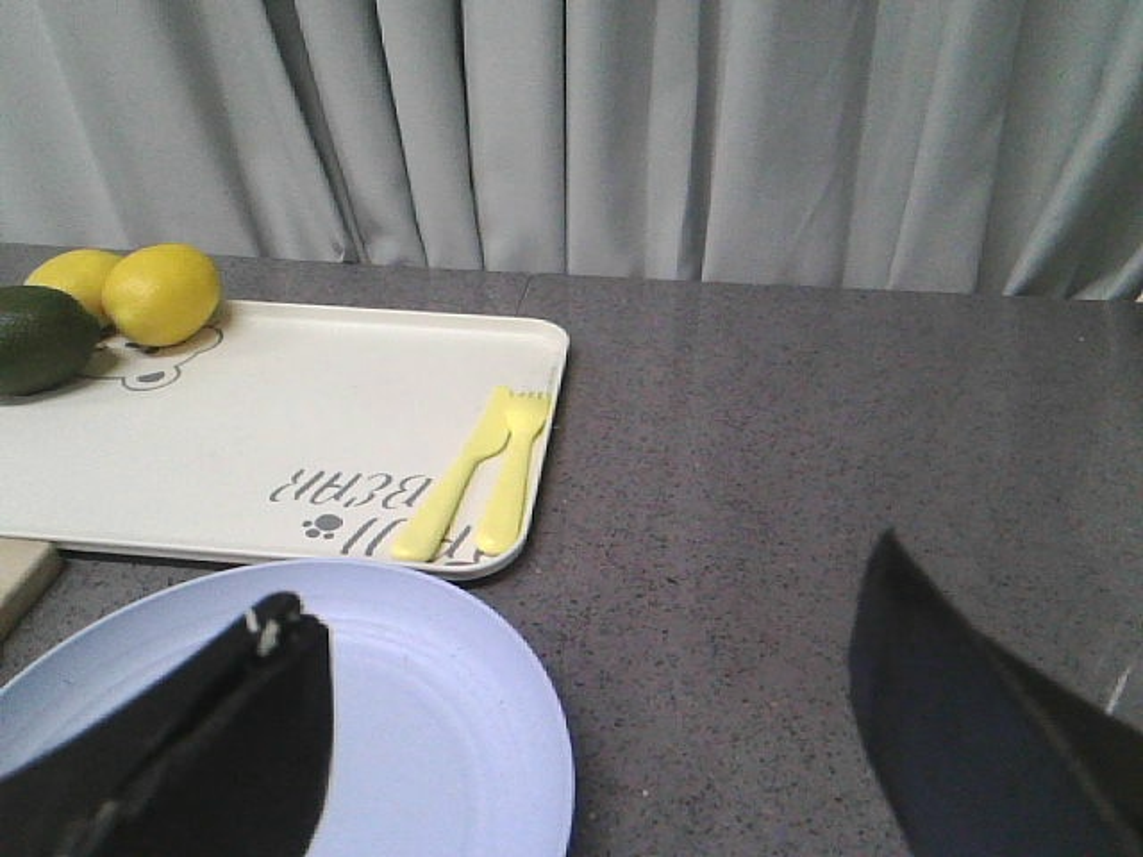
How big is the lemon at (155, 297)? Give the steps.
True size ≈ 7.4 cm
Endpoints: (112, 319), (215, 267)
Size in pixels = √((215 - 112)² + (319 - 267)²) = 115 px
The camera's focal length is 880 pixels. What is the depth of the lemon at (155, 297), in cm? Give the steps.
Depth = focal length × true size / size in pixels = 880 × 7.4 / 115 = 56.6 cm
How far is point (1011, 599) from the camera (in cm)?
42.2
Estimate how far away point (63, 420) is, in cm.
53.2
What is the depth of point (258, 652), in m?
0.096
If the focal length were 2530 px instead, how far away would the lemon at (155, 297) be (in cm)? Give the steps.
Depth = focal length × true size / size in pixels = 2530 × 7.4 / 115 = 162.8 cm
